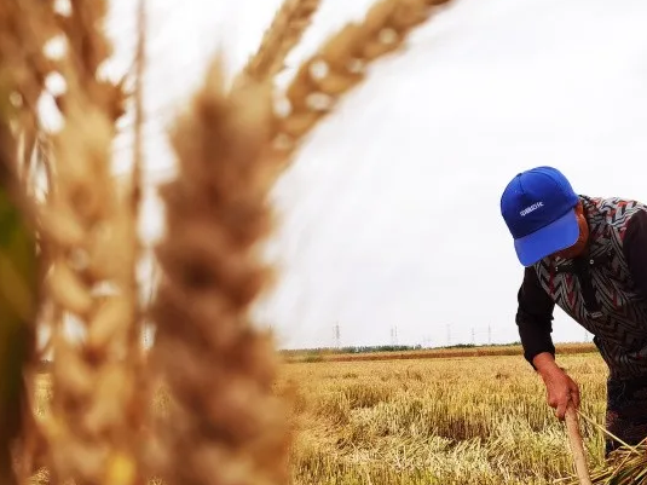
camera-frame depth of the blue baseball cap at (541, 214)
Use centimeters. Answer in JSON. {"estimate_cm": 307.4}
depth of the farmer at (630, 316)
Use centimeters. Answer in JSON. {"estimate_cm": 319.0}
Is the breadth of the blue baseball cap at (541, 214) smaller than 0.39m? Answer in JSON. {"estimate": true}
